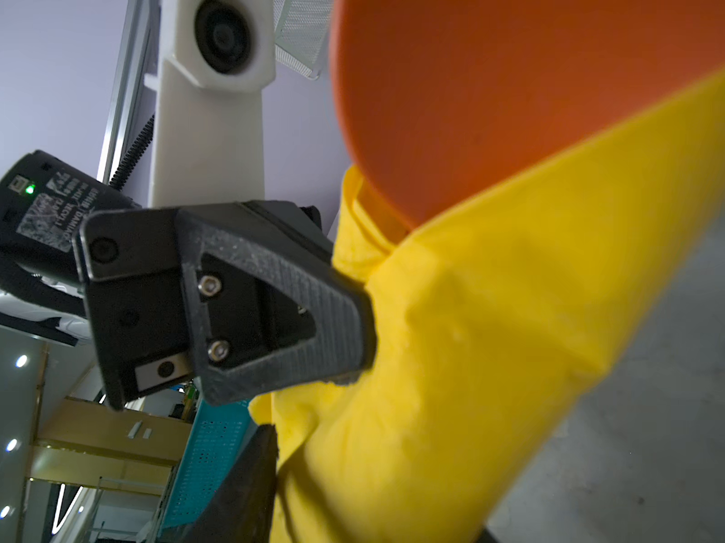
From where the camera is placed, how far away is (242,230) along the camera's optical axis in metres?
0.08

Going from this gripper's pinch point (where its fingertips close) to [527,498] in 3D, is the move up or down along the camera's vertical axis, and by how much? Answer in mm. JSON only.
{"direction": "down", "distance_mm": 42}

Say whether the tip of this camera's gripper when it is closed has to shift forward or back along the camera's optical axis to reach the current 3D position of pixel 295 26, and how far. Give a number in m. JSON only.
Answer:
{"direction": "forward", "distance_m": 0.264}

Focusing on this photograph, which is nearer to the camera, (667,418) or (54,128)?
(667,418)

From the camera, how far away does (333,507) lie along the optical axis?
2.58 inches

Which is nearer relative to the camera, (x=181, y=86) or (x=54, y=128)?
(x=181, y=86)

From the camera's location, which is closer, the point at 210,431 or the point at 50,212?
the point at 50,212

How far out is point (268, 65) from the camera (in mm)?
112

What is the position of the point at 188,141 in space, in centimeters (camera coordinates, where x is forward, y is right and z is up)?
(10.8, -6.6, 4.6)

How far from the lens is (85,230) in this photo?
84 millimetres

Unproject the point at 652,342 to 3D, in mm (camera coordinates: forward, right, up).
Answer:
(120, 102, -23)

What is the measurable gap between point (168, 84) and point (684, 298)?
7.51 inches

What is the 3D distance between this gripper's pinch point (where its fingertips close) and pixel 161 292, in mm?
75

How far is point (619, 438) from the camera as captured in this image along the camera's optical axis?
0.12 meters

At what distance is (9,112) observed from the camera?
0.43 meters

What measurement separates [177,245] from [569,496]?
6.67 inches

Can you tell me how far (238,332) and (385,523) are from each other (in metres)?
0.07

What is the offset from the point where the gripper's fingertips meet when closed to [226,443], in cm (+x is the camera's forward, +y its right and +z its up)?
(51.4, -27.1, -28.2)

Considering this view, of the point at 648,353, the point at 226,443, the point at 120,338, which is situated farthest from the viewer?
the point at 226,443

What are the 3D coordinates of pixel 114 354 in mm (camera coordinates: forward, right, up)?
(99, -87, -27)

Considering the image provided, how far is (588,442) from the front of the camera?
0.13 m

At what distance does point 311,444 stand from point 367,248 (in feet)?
0.16

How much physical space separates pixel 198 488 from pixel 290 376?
0.71 metres

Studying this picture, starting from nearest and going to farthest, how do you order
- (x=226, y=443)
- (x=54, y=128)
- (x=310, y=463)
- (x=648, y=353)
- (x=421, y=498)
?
(x=421, y=498)
(x=310, y=463)
(x=648, y=353)
(x=54, y=128)
(x=226, y=443)

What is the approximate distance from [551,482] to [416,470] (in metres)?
0.12

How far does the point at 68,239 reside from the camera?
0.13 meters

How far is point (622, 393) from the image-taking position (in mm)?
123
